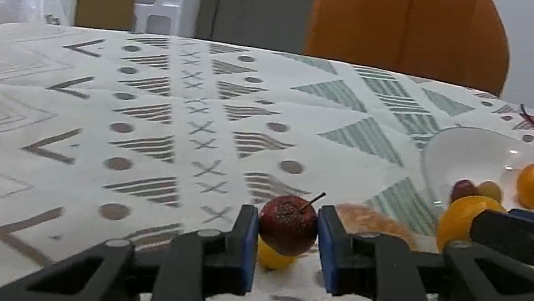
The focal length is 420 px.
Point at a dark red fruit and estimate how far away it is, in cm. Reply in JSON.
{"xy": [287, 224], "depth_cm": 14.2}
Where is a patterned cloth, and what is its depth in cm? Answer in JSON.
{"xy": [43, 145], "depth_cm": 25.7}
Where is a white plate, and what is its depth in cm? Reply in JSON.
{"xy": [458, 153], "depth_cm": 34.9}
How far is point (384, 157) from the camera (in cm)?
35.6
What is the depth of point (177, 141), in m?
0.304
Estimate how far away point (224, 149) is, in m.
0.306
